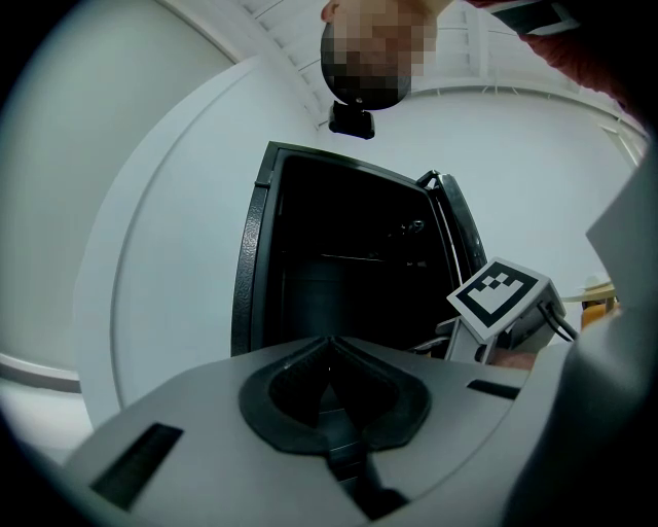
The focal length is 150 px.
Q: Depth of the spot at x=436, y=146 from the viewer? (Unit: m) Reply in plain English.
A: The range from the camera to the spot at x=436, y=146 is 0.919 m.
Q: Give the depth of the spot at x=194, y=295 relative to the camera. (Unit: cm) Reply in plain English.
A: The spot at x=194, y=295 sits 37.2 cm from the camera.
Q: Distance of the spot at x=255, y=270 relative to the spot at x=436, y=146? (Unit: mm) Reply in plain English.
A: Between the spot at x=436, y=146 and the spot at x=255, y=270, the distance is 1517 mm.
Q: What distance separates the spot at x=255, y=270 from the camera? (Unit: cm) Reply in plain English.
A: The depth of the spot at x=255, y=270 is 17.2 cm.
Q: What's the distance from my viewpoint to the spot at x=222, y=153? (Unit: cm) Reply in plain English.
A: In this image, the depth of the spot at x=222, y=153 is roughly 45.8 cm.
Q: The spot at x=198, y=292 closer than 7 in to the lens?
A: no
